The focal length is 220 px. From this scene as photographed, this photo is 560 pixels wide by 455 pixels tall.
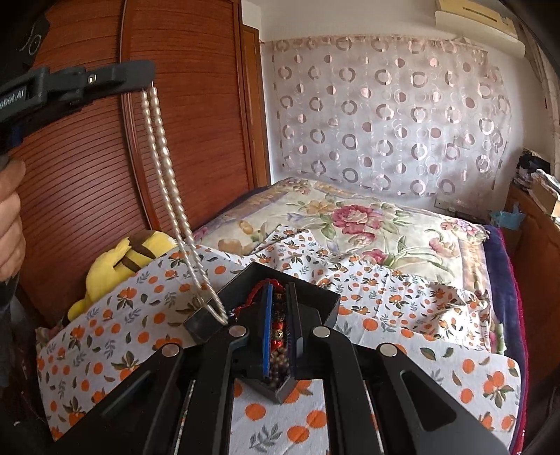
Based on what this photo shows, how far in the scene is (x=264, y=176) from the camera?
2.294m

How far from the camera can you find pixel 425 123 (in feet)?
4.231

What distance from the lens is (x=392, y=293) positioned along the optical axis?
0.593 metres

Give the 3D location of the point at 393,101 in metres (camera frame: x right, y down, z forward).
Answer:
(0.954, -1.117, 1.346)

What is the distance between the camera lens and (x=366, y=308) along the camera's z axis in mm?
561

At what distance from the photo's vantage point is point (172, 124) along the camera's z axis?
2.568 ft

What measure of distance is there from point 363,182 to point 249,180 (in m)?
1.137

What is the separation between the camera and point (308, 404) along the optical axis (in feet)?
0.553

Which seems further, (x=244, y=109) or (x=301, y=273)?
(x=244, y=109)

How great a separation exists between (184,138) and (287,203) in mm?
630

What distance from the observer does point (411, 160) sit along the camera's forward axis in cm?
152.5

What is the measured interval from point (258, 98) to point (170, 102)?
1.428 metres

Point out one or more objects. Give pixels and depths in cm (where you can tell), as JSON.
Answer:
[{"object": "yellow plush toy", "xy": [122, 266], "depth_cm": 50.8}, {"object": "floral quilt", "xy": [349, 217], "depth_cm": 104.3}, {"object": "red braided cord", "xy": [250, 300]}, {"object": "pearl strand", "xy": [164, 167]}, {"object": "shallow black square jewelry tray", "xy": [315, 298], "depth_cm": 23.9}, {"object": "brown slatted wooden wardrobe", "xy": [88, 175]}]

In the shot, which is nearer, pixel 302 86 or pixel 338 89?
pixel 338 89

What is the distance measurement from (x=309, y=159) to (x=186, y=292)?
2002 mm

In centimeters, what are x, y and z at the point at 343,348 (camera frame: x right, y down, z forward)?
(2.3, 4.0, 6.7)

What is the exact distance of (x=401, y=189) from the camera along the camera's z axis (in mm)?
1701

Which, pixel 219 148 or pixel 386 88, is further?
pixel 386 88
